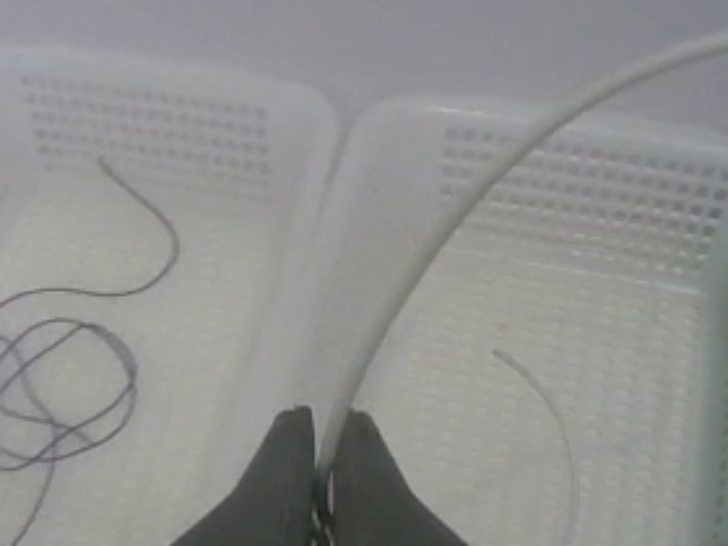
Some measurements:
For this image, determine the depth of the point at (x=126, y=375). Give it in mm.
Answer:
roughly 618 millimetres
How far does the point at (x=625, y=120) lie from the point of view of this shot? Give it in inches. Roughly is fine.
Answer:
roughly 23 inches
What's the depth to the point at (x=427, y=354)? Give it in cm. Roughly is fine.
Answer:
roughly 62 centimetres
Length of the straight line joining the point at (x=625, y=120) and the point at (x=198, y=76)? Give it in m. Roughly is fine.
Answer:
roughly 0.25 metres
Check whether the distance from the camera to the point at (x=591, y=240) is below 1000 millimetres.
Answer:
yes
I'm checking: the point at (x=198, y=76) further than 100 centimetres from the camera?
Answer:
no
